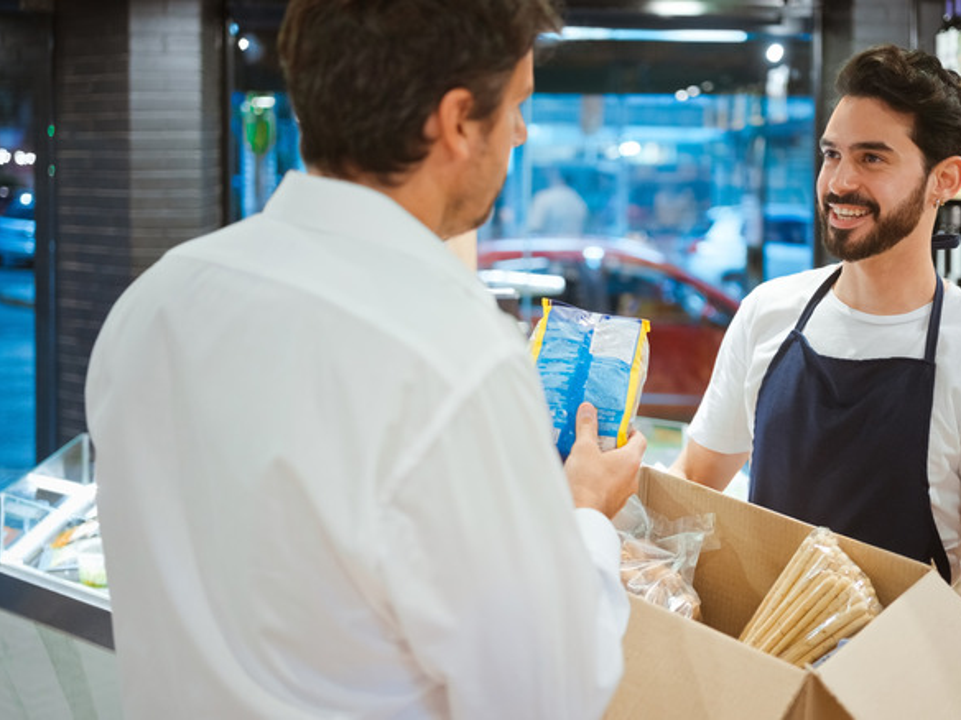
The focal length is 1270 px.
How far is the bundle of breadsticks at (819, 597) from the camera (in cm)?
143.2
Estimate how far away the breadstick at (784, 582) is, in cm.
149.0
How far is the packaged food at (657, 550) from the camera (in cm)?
160.8
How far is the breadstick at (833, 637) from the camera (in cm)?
139.7
